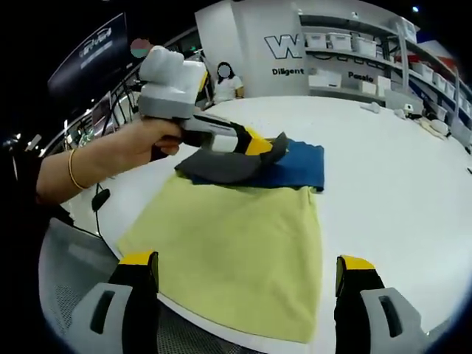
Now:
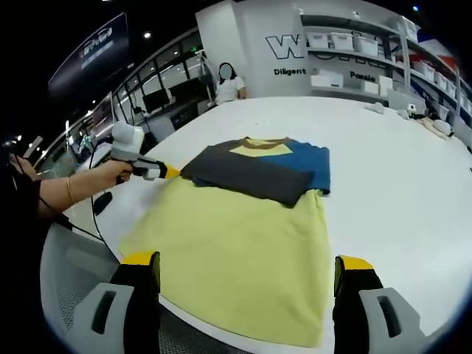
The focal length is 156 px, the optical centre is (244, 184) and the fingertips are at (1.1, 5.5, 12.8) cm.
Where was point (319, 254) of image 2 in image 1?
[312, 250]
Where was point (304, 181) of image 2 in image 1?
[297, 178]
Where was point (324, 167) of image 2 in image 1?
[318, 164]
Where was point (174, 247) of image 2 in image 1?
[171, 242]
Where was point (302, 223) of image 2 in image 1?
[294, 219]
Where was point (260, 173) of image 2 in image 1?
[255, 170]
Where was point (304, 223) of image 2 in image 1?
[297, 219]
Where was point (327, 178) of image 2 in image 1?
[320, 176]
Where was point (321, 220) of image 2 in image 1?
[314, 216]
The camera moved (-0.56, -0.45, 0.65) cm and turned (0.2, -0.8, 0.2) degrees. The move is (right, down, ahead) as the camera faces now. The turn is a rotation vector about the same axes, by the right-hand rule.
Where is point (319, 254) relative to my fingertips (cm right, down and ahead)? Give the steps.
In image 1: (312, 250)
Lens distortion: too large to triangulate
Estimated depth ≈ 16.5 cm
Right of the camera ≈ 9.3 cm
Down from the camera ≈ 8.6 cm
From the fingertips = (right, down, depth) - fingertips = (9.3, 8.6, 16.5) - (1.1, 5.5, 12.8) = (8.2, 3.1, 3.7) cm
Between the fingers? no
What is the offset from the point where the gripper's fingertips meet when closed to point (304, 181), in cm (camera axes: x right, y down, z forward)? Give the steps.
In image 1: (297, 178)
Lens distortion: small
Corrected for the turn = (297, 178) rotated by (-0.2, 0.8, -0.2) degrees = (299, 178)
Shift in x = 299 - 304 = -5 px, too small to triangulate
Estimated depth ≈ 26.4 cm
Right of the camera ≈ 10.6 cm
Down from the camera ≈ -0.5 cm
From the fingertips = (right, down, depth) - fingertips = (10.6, -0.5, 26.4) - (1.1, 5.5, 12.8) = (9.5, -6.0, 13.6) cm
Between the fingers? no
